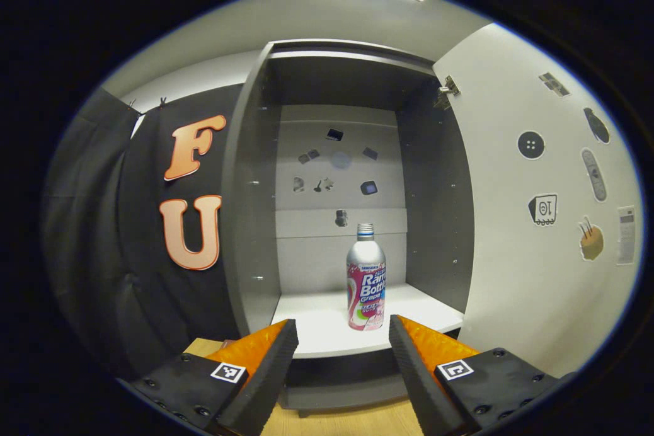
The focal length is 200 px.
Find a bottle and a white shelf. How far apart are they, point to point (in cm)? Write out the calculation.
Bottle: pixel (366, 278), depth ≈ 31.3 cm
White shelf: pixel (316, 327), depth ≈ 34.6 cm
Difference in the image plane ≈ 15.2 cm
Depth difference = 34.6 − 31.3 = 3.3 cm
Straight-line distance = √(difference in the image plane² + depth difference²) = √(15.2² + 3.3²) = 15.6 cm
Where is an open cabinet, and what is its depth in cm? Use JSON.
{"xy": [341, 82], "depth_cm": 39.4}
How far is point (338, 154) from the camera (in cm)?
56.9
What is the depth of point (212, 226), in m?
0.664
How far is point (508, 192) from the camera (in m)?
0.220
